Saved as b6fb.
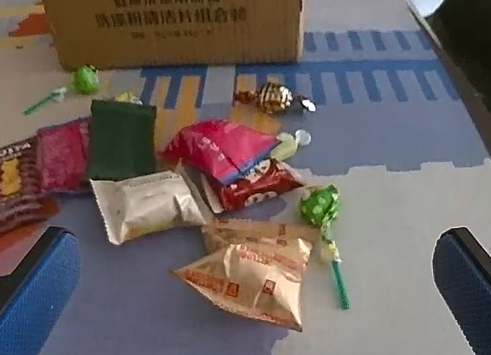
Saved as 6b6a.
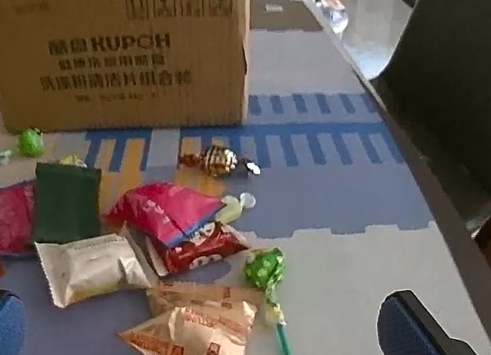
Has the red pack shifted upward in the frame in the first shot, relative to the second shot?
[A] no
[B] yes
B
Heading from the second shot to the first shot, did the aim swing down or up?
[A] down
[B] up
A
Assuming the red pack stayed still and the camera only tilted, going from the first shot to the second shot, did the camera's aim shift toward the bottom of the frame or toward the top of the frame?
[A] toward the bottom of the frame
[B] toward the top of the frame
B
